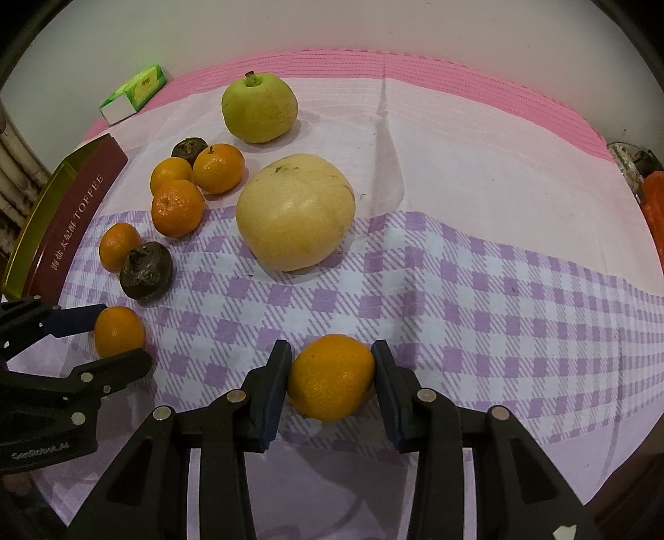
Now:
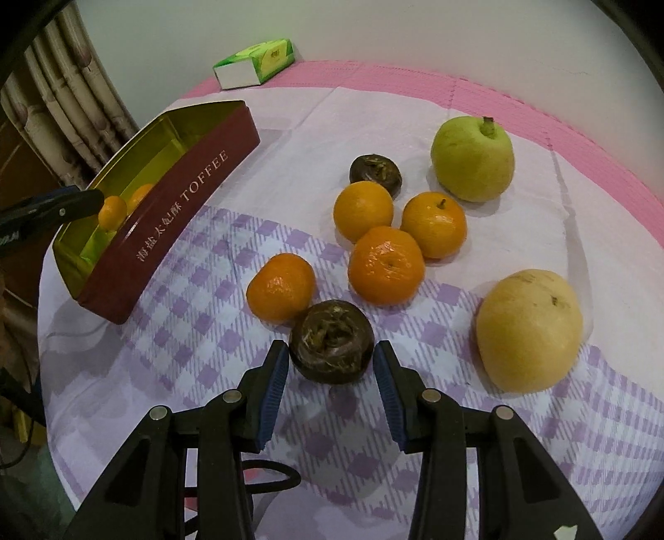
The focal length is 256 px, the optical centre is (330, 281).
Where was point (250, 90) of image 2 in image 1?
[128, 119]
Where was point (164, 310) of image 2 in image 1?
[72, 298]
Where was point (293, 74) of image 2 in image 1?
[162, 94]
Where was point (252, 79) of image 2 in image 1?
[130, 109]
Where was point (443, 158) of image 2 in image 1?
[227, 119]
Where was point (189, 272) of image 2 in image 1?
[83, 265]
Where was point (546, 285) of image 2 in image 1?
[276, 163]
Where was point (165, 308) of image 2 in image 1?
[72, 296]
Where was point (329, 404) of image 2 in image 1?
[153, 319]
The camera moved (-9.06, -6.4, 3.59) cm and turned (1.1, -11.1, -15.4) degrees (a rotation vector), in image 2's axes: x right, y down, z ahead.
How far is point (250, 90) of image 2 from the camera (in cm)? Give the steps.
Match in image 1: (128, 119)
Lens distortion: too large to triangulate
Estimated depth ≈ 32.4 cm
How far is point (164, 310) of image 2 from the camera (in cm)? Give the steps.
Match in image 1: (72, 298)
Lens distortion: too large to triangulate
Estimated depth ≈ 15.8 cm
